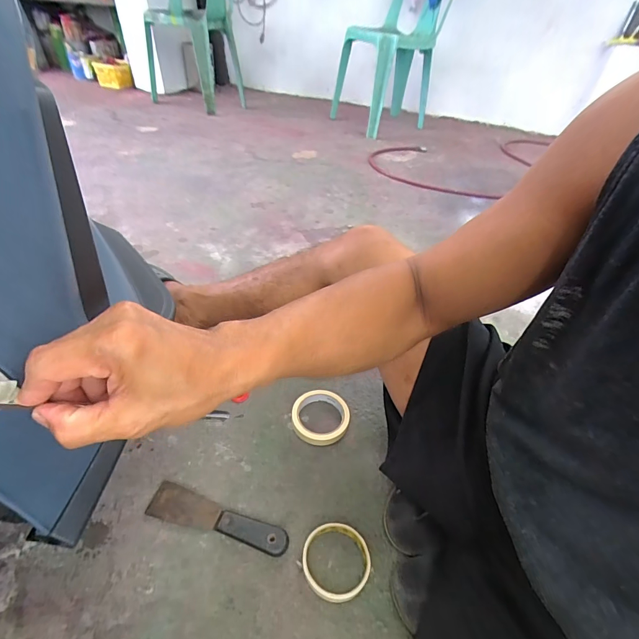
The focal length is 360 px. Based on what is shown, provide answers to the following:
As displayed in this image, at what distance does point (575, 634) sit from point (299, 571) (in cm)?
31.5

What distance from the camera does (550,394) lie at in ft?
0.927

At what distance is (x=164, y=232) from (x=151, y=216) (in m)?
0.094

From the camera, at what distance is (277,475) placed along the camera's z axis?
21.55 inches

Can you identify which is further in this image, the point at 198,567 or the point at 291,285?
the point at 291,285

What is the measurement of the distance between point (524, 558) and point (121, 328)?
340 millimetres

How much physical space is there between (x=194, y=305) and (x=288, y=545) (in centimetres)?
41.2

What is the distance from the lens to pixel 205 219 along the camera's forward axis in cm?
110.0

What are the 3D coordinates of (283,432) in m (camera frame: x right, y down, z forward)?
(-0.060, 0.188, 0.603)

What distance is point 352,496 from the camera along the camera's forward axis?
53.2 cm

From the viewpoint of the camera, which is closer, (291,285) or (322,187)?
(291,285)

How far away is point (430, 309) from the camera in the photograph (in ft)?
1.104

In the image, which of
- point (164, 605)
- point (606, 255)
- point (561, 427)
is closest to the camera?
point (606, 255)

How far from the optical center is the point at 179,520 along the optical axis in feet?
1.603

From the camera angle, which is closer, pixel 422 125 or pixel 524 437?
pixel 524 437

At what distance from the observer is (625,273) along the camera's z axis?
0.214 meters

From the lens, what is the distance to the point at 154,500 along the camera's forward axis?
50.7 cm

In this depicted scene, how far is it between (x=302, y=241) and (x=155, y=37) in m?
1.620

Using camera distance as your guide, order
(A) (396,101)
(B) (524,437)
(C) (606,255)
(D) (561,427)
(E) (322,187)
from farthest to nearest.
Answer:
(A) (396,101) > (E) (322,187) > (B) (524,437) > (D) (561,427) > (C) (606,255)

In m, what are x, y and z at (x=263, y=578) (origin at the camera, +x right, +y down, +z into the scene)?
(-0.069, 0.324, 0.454)

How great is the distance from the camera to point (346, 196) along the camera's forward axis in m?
1.297

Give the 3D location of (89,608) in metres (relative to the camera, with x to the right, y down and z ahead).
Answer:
(-0.266, 0.335, 0.420)

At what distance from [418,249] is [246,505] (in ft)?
2.834
